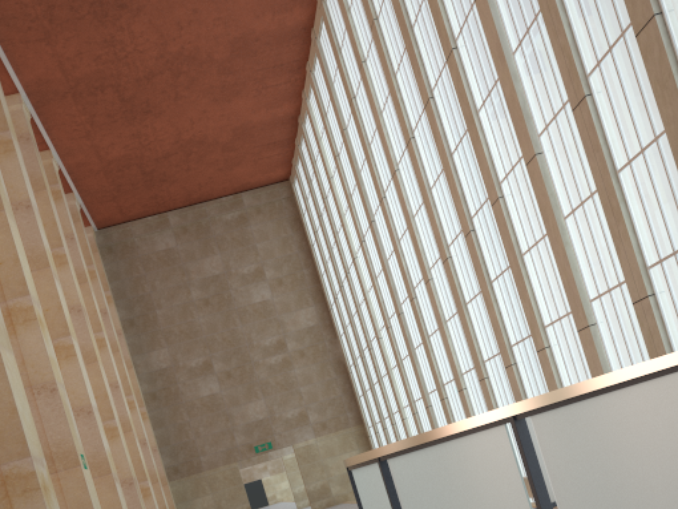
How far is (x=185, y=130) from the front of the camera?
169 ft

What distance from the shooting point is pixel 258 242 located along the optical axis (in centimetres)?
6354

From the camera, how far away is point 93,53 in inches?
1615

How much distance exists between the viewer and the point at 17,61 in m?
39.9

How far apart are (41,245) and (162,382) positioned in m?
27.6

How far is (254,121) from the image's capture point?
52945 millimetres

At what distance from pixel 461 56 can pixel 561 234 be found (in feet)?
19.3

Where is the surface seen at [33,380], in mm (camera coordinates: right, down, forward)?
(-7017, 2935, 27531)

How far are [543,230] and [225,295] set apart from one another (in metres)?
39.9

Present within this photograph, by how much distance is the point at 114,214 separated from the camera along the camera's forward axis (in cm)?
6098

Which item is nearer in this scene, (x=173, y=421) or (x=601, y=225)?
(x=601, y=225)

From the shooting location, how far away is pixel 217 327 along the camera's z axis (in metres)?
62.4

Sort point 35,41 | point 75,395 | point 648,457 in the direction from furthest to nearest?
point 35,41 > point 75,395 > point 648,457

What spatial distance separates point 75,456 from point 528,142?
41.2ft

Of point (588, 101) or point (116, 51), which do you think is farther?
point (116, 51)

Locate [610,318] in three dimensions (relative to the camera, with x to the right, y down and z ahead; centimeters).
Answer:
(506, 117, 2167)

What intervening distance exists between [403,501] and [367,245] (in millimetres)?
36192

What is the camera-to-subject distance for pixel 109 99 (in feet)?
149

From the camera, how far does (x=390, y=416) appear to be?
51.8 metres

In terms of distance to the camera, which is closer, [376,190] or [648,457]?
[648,457]

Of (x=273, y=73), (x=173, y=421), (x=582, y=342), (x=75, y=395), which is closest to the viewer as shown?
(x=582, y=342)

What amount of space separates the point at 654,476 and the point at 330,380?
181ft

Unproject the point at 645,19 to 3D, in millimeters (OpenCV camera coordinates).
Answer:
(4341, -3307, 16940)
